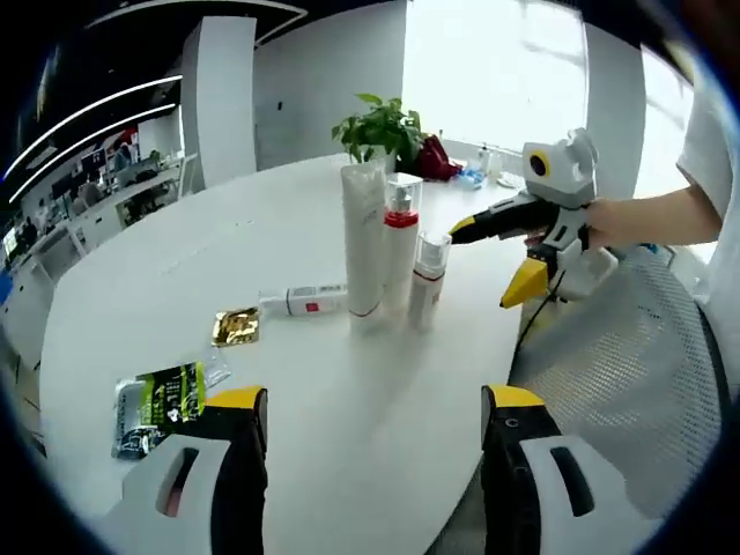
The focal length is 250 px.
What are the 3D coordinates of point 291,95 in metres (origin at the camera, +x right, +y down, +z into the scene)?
(-1.084, -2.369, 2.409)

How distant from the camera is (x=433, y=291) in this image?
0.818ft

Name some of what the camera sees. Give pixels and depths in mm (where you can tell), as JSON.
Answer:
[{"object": "grey mesh chair", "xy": [636, 369]}, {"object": "red collar", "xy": [400, 219], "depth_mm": 244}, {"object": "small white tube", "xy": [302, 302], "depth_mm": 291}, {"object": "green packet", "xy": [163, 399]}, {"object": "round white table", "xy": [231, 231], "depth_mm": 497}, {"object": "small clear-capped bottle", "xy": [427, 278]}]

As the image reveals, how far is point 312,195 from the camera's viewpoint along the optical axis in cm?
69.4

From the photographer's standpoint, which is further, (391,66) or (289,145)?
(289,145)

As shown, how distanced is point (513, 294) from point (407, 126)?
845mm

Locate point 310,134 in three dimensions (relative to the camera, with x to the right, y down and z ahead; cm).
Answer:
(-81.4, -179.3, 263.7)

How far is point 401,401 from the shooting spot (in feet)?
0.705

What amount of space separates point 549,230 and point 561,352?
0.130 m

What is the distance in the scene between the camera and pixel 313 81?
7.217 ft

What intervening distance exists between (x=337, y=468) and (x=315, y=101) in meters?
3.247

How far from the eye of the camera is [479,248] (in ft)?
1.555

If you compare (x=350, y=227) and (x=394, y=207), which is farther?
(x=394, y=207)

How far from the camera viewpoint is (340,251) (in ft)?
1.423

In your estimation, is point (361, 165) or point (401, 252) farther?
point (401, 252)

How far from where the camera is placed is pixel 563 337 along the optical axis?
204 millimetres

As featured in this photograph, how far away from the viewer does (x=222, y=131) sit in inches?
76.39

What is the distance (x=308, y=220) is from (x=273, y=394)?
0.419m
